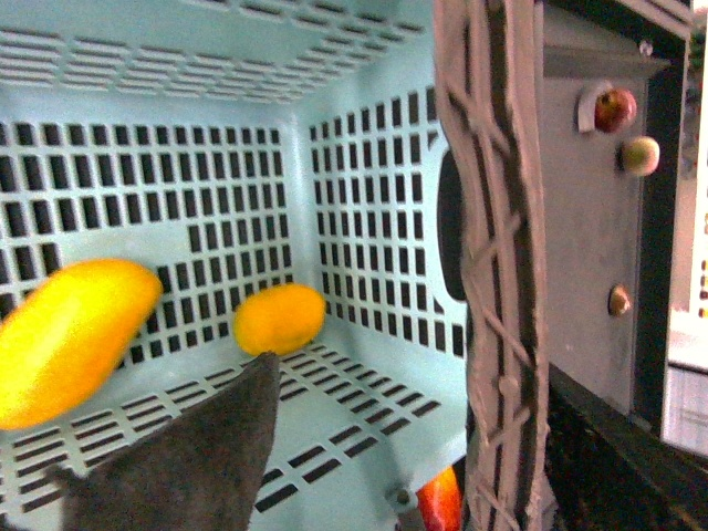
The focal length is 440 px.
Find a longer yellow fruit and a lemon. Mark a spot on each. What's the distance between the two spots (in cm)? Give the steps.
Longer yellow fruit: at (70, 337), depth ≈ 25.5 cm
Lemon: at (279, 319), depth ≈ 36.1 cm
Difference in the image plane ≈ 10.5 cm
Depth difference = 36.1 - 25.5 = 10.6 cm
Distance = √(difference in the image plane² + depth difference²) = √(10.5² + 10.6²) = 14.9 cm
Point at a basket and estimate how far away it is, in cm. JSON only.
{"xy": [365, 221], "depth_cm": 35.7}
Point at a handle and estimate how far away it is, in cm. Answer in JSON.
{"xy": [498, 278], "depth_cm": 7.7}
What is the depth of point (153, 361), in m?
0.321
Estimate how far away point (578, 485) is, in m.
0.077
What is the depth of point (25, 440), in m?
0.266
